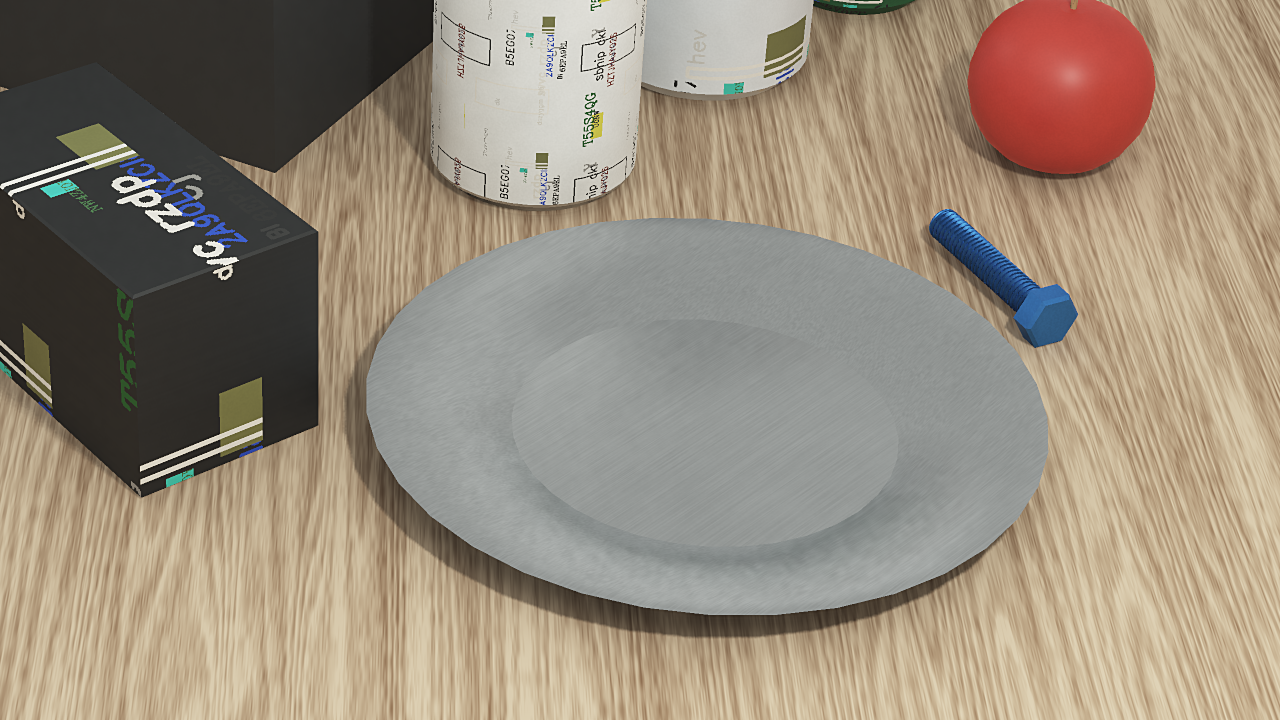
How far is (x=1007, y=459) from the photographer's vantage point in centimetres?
91.6

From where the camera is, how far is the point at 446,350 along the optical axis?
0.949 metres

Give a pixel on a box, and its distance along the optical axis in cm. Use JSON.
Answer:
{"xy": [149, 284], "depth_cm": 85.9}

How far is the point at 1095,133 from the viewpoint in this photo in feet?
3.462

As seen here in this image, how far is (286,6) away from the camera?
1.026 metres

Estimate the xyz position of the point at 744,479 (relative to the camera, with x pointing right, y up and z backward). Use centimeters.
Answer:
(3.2, -3.7, -91.5)

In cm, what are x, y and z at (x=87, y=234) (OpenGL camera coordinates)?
(-16.4, 3.7, -87.9)

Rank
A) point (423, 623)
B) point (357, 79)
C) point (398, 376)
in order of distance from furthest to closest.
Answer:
point (357, 79) > point (398, 376) > point (423, 623)

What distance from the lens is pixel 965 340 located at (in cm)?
96.9

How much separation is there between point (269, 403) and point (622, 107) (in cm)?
19.3

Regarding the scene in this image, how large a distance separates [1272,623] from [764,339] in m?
0.197

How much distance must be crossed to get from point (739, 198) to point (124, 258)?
10.58 inches

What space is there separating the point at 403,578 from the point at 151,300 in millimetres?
109

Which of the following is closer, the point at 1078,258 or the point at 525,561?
the point at 525,561

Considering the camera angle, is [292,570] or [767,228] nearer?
[292,570]

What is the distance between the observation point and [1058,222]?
3.479ft

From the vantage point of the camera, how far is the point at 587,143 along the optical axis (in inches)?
40.57

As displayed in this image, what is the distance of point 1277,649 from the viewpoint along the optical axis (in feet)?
2.851
